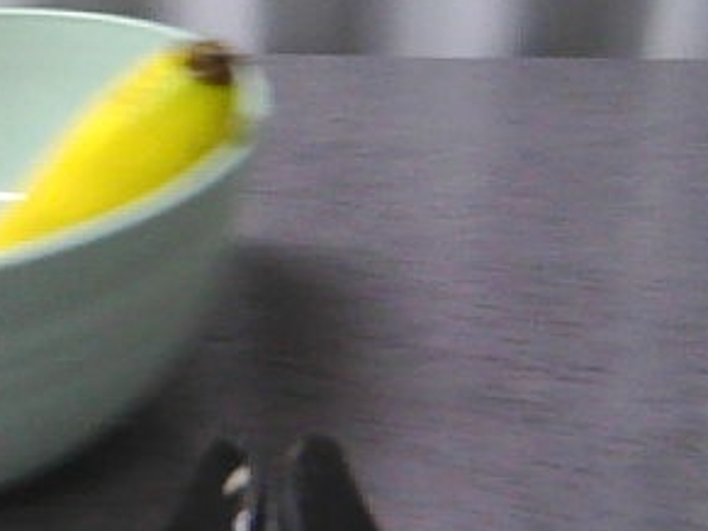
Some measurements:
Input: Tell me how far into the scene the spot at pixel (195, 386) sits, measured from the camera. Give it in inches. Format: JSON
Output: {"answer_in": 14.3}
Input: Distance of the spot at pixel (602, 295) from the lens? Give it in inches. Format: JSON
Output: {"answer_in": 16.5}
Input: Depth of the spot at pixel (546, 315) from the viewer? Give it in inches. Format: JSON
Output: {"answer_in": 16.0}
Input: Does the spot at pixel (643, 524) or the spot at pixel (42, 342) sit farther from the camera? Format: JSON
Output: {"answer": "spot at pixel (643, 524)"}
